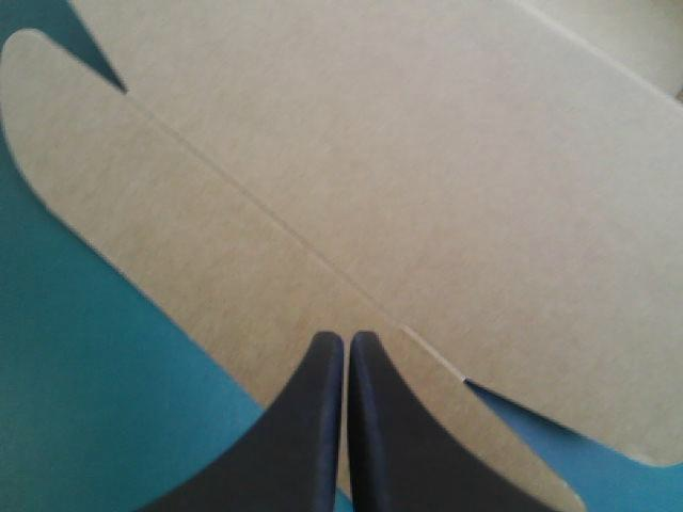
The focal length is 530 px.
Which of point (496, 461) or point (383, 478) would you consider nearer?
point (383, 478)

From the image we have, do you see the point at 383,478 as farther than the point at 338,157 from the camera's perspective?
No

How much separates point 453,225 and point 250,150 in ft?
0.253

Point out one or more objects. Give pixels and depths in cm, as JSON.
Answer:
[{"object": "box", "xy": [374, 160], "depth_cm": 18.7}]

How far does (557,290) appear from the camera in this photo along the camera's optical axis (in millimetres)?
178

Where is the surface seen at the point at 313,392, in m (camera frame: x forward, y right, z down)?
(0.090, -0.005, 0.028)

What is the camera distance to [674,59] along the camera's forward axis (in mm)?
361

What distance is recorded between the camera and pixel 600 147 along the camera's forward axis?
0.183m

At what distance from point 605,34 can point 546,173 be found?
24.3 centimetres

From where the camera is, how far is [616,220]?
18.0 cm

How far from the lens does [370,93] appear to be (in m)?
0.190

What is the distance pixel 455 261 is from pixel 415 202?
25 mm

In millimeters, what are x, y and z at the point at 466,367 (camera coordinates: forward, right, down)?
(177, 42, 46)

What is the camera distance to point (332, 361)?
4.01 inches

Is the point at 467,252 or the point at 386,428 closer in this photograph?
the point at 386,428

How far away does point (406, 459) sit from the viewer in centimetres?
7.1

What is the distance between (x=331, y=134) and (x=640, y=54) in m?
0.282

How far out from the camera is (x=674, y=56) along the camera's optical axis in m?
0.362
